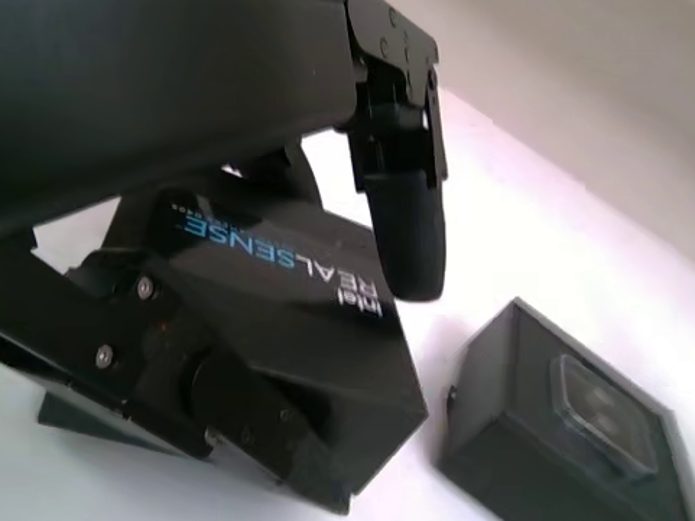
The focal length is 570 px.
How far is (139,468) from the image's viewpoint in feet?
0.467

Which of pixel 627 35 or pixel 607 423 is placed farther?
pixel 627 35

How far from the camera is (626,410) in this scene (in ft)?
0.707

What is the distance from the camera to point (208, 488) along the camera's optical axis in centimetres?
14.9

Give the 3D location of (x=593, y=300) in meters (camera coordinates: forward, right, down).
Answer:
(0.358, 0.150, 0.024)

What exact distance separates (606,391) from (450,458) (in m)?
0.070

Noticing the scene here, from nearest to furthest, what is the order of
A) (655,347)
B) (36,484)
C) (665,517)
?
(36,484) < (665,517) < (655,347)

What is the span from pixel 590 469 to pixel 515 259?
0.174 m

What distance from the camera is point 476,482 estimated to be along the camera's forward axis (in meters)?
0.193

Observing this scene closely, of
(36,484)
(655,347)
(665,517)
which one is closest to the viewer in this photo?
(36,484)

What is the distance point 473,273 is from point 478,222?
0.059 metres

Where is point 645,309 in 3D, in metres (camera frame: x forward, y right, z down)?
(0.391, 0.198, 0.032)

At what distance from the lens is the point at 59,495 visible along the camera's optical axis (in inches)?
4.97

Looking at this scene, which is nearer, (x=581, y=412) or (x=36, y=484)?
(x=36, y=484)

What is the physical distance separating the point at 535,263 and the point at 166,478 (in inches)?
10.53

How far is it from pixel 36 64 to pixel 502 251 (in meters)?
0.315

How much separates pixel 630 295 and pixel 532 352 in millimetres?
220

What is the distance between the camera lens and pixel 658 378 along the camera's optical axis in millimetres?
334

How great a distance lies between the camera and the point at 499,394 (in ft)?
0.610

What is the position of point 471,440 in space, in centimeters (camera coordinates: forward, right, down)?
(18.6, 3.9, 5.8)

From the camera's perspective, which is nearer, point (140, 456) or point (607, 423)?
point (140, 456)

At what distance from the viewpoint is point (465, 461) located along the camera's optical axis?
190 millimetres

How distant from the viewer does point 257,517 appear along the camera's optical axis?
15.2 cm
